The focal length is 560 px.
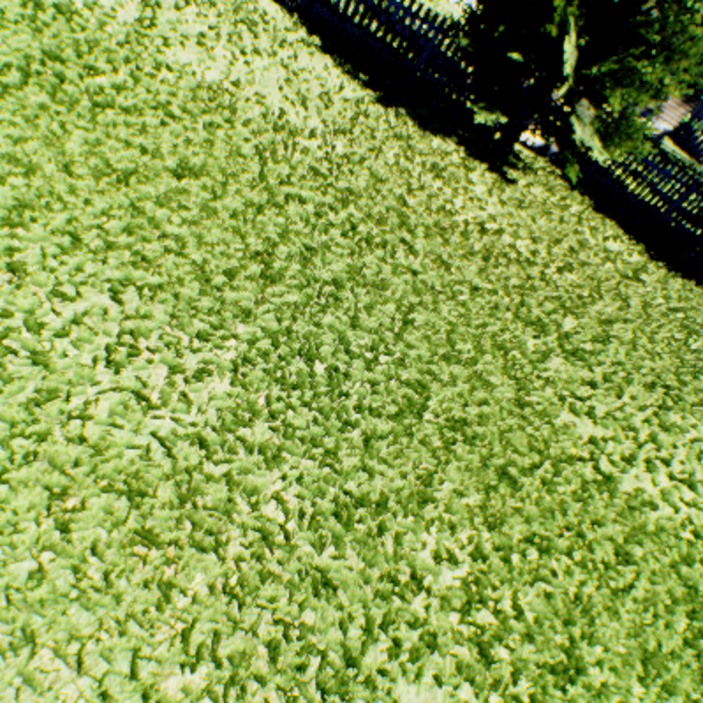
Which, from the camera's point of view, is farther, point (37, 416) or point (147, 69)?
point (147, 69)

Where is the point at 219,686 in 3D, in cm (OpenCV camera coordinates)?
(-56, 141, 234)

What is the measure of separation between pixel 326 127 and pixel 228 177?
297cm

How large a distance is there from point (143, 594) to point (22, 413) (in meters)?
1.08

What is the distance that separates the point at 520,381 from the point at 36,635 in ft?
14.4

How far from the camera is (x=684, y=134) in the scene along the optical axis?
3932 cm

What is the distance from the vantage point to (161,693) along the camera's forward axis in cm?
220

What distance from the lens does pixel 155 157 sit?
5.01 metres

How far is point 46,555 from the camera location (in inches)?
94.0

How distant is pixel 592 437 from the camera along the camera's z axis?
5387 millimetres

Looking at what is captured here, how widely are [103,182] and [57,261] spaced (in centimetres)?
111

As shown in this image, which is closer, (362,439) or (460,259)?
(362,439)

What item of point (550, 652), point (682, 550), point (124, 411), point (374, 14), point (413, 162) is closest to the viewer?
point (124, 411)

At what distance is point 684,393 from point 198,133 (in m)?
6.73

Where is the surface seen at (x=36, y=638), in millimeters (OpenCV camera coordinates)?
(-1222, 1111, 2115)

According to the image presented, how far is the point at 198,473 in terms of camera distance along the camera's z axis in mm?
3048

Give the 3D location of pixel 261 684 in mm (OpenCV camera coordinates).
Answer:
(-401, 1469, 2458)

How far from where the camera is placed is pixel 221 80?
700 cm

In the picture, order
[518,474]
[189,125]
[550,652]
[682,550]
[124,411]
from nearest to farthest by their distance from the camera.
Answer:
[124,411] < [550,652] < [518,474] < [682,550] < [189,125]

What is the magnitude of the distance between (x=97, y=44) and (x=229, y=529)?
18.7 ft

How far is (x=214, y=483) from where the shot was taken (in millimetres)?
2972

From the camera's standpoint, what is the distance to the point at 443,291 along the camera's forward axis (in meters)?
5.88

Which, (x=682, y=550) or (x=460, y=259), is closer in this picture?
(x=682, y=550)
